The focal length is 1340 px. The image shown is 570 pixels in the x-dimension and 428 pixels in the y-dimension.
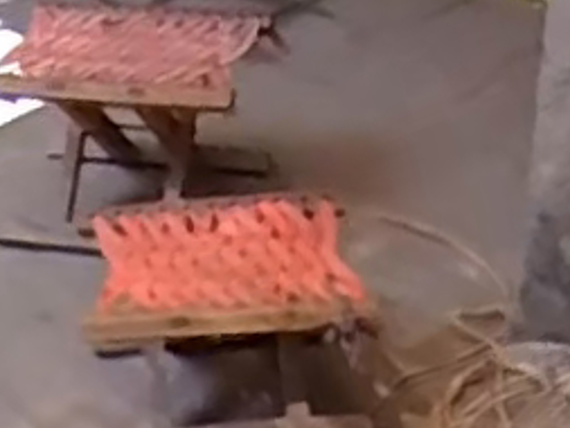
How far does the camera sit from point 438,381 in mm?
1480

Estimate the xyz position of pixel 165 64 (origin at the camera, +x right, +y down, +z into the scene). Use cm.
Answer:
(-14.9, -18.7, 168.1)

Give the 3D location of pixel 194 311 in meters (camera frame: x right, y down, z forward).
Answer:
(-0.086, 0.094, 1.280)

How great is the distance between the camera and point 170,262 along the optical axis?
1359mm

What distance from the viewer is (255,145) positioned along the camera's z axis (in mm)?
1975

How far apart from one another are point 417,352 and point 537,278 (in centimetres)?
21.4

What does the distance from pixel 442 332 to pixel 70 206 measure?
0.526 meters

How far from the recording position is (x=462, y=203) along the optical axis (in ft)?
5.914

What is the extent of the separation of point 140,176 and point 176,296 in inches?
24.79

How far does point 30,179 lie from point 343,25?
0.894m

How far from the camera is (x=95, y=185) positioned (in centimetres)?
182.6

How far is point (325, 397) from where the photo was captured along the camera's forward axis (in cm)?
141.6

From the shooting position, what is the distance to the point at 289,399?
4.661 feet

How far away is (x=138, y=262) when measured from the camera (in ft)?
4.465

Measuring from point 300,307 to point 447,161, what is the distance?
0.599 meters

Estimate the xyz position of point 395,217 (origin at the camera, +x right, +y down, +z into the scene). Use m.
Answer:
(0.147, 0.005, 1.847)

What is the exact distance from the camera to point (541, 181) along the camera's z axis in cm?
142.2
